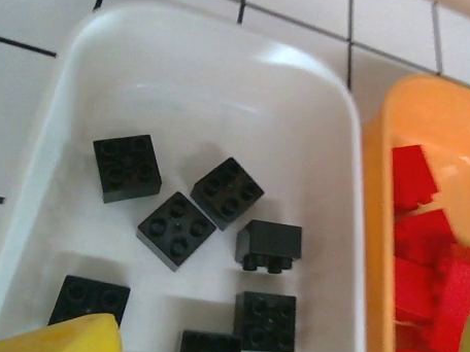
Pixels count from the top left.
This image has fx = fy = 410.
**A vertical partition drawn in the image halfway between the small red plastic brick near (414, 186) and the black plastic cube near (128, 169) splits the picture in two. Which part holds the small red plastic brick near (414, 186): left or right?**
right

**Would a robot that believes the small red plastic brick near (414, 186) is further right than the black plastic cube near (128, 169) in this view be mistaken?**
no

